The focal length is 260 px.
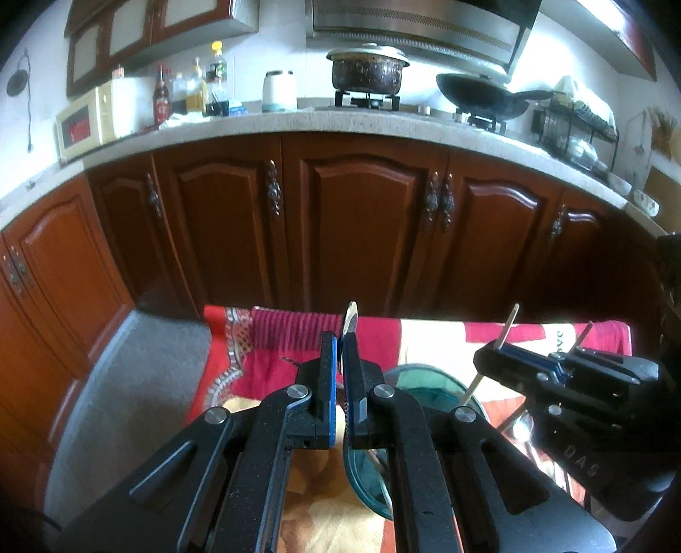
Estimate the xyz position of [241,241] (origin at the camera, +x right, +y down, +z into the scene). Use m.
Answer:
(-0.278, -0.109, 0.730)

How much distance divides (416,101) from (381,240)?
0.707 meters

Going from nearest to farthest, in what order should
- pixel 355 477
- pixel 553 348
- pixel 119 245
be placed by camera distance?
pixel 355 477 < pixel 553 348 < pixel 119 245

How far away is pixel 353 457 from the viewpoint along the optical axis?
0.144 m

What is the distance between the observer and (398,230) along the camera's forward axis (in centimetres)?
67.7

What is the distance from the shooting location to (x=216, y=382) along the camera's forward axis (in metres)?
0.314

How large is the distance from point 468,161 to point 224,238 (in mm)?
704

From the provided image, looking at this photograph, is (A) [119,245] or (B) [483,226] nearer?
(B) [483,226]

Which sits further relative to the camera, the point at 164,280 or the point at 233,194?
the point at 164,280

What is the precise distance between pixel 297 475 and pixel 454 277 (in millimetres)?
702

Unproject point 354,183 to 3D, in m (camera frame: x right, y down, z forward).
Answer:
(0.045, -0.229, 0.606)

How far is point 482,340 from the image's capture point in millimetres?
322

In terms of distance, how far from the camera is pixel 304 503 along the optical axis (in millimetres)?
198

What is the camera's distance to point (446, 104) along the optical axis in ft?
2.857

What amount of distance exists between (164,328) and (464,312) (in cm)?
123.1

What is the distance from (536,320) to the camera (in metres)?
0.830

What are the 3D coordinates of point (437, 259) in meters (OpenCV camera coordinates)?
(0.291, -0.054, 0.717)

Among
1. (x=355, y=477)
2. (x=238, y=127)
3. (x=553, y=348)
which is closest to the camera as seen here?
(x=355, y=477)

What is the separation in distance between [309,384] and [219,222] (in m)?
0.714

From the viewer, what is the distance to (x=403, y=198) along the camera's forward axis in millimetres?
617

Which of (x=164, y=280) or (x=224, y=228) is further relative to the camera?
(x=164, y=280)

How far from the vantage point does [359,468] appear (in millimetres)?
149

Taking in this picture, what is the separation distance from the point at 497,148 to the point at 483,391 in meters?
0.536
